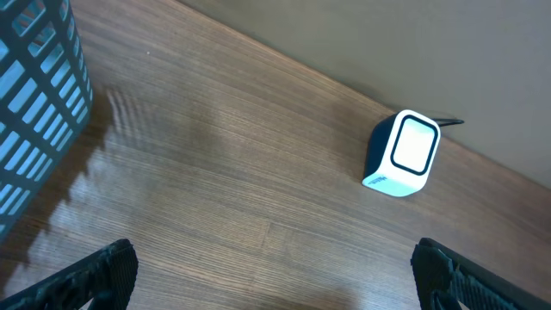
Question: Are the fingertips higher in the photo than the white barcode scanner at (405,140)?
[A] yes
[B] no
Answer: B

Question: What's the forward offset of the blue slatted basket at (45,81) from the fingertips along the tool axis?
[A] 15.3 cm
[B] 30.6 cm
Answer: A

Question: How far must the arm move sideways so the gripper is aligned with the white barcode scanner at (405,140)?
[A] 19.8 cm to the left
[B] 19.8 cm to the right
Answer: B

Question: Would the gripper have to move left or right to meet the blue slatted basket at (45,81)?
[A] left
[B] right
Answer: A

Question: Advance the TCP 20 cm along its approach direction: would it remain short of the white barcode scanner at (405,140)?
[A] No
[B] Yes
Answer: B

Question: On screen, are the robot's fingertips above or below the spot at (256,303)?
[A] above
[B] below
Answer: A

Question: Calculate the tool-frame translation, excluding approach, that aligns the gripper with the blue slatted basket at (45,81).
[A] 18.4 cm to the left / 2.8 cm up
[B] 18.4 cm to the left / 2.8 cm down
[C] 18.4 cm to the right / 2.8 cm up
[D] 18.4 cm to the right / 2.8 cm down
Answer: A

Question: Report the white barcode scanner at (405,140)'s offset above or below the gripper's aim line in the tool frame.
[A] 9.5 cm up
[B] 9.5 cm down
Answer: B

